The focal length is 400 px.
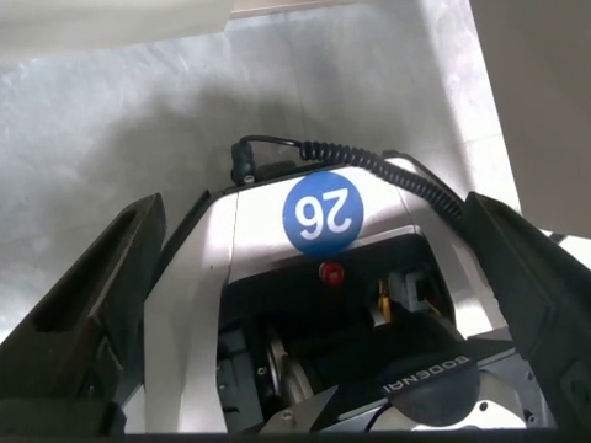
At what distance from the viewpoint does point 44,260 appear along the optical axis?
59.8 cm

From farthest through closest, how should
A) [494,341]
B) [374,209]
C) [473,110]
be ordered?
[473,110] → [374,209] → [494,341]

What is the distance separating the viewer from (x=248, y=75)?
2.126ft

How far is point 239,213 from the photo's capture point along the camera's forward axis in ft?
1.420

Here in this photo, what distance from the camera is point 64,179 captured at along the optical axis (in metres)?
0.587

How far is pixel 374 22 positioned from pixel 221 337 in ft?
1.905

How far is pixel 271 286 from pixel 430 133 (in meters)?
0.484

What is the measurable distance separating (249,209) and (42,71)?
0.385 metres

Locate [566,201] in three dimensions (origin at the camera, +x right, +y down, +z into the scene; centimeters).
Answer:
(41.6, -3.1, 61.6)

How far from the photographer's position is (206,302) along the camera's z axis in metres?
0.440

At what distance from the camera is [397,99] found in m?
0.737

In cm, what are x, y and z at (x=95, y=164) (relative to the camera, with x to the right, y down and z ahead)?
(-30.2, -8.6, 59.7)

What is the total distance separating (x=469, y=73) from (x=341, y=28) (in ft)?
0.893

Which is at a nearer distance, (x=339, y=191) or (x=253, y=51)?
(x=339, y=191)

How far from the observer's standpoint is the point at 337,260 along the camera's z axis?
0.476m

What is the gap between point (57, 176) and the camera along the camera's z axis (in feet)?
1.913

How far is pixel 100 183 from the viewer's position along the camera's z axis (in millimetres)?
603

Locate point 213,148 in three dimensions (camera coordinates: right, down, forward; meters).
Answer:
(-0.133, -0.119, 0.650)

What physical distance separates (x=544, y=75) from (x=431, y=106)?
8.54 inches

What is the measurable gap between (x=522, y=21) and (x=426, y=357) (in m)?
0.496

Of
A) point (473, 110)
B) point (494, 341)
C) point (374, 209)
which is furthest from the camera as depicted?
point (473, 110)

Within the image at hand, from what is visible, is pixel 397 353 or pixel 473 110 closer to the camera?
pixel 397 353
